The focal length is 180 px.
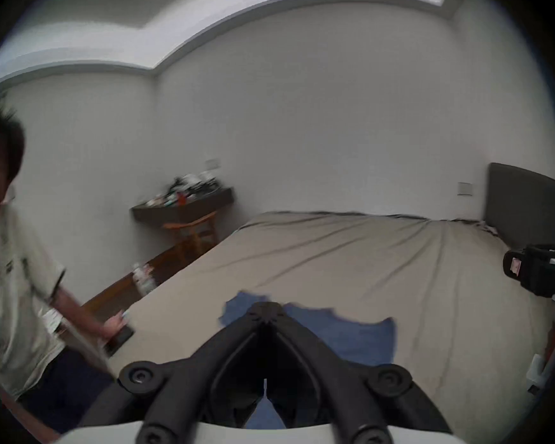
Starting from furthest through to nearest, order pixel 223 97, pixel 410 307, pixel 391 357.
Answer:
pixel 223 97 > pixel 410 307 > pixel 391 357

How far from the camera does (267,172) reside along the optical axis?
1.451 metres

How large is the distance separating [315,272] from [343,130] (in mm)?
1004

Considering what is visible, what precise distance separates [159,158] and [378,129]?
218.1cm

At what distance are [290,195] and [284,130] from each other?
0.522m

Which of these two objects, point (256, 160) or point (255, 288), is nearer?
point (255, 288)

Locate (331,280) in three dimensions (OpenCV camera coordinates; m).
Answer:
(0.206, 0.218, 0.642)

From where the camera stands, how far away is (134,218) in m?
1.504

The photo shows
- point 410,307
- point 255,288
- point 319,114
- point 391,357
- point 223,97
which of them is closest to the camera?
point 391,357

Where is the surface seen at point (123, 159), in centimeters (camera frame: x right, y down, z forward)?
(-158.4, -66.3, 135.2)

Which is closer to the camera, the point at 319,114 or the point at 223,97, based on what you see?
the point at 319,114

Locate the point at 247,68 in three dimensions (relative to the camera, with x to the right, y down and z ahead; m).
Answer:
(-0.233, -1.293, 1.154)

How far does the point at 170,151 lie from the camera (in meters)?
1.748

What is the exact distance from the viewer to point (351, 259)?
75.2 cm

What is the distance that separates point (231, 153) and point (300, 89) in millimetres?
794

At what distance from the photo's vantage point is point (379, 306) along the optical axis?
479 mm

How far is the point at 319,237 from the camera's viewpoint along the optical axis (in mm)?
999

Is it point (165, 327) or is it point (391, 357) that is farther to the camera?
point (165, 327)

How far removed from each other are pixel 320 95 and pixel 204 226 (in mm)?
1460

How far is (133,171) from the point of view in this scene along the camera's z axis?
4.809 feet

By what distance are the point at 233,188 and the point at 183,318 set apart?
4.247 feet

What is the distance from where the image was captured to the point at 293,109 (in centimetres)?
118.8

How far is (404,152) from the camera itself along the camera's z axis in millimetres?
1017
